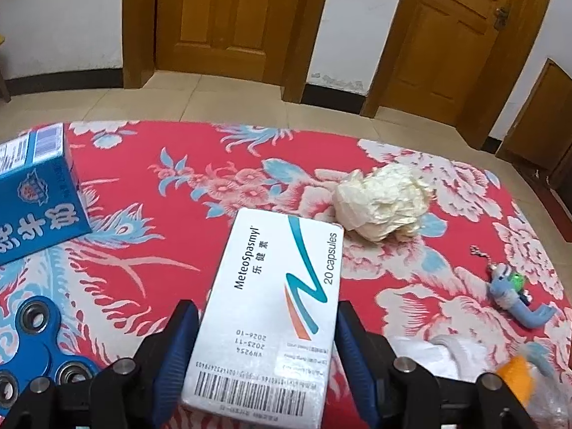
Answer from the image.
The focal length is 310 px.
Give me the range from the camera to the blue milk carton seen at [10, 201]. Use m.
The depth is 0.125 metres.
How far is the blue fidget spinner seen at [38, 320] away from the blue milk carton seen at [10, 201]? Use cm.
6.7 centimetres
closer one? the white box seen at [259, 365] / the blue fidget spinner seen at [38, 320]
the white box
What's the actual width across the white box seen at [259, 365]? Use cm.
It's about 4.8 centimetres across.
